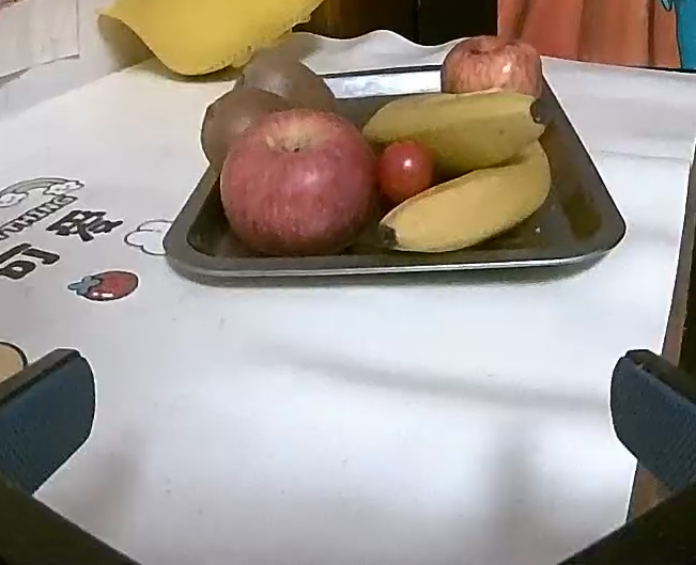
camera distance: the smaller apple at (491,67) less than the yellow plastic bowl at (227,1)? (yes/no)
Yes.
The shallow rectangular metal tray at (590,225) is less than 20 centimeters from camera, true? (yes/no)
No.
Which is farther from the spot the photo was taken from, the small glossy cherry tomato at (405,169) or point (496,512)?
The small glossy cherry tomato at (405,169).
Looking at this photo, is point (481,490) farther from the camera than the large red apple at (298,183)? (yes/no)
No.
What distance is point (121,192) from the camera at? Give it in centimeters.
44.1 centimeters.
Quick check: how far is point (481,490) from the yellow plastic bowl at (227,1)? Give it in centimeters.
46.2 centimeters.
